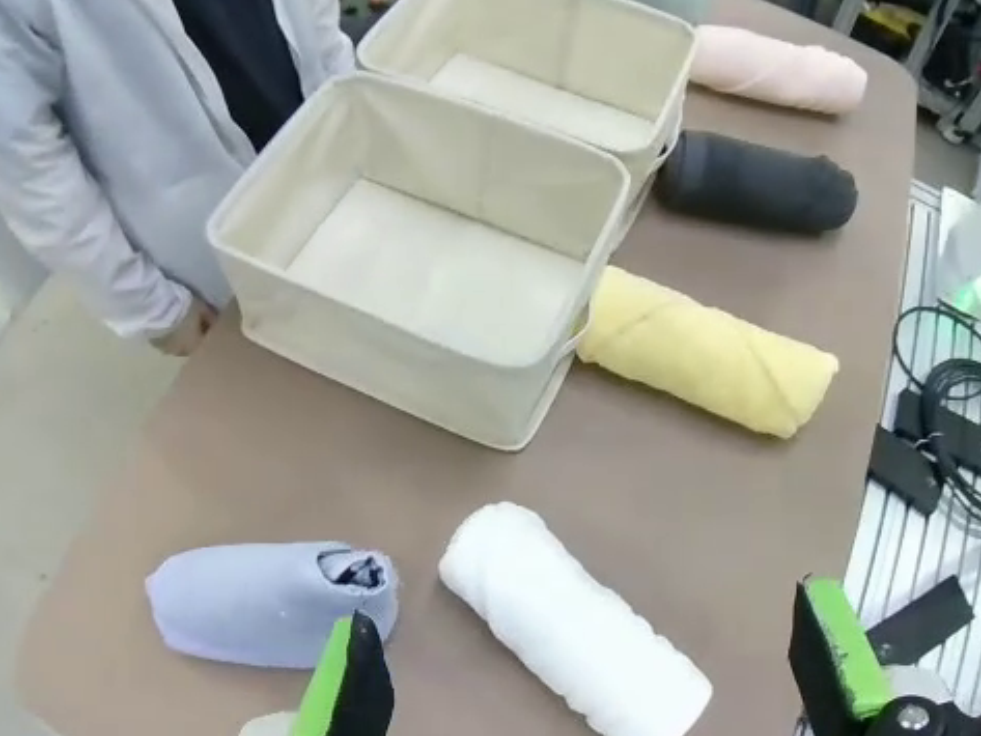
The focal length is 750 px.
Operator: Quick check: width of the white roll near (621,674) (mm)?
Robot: 75 mm
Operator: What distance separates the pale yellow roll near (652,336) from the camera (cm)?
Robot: 59.8 cm
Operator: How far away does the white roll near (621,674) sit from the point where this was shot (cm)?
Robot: 46.9 cm
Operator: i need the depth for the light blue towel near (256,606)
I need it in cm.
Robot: 44.0 cm
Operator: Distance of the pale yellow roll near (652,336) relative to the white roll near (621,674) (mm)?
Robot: 268 mm
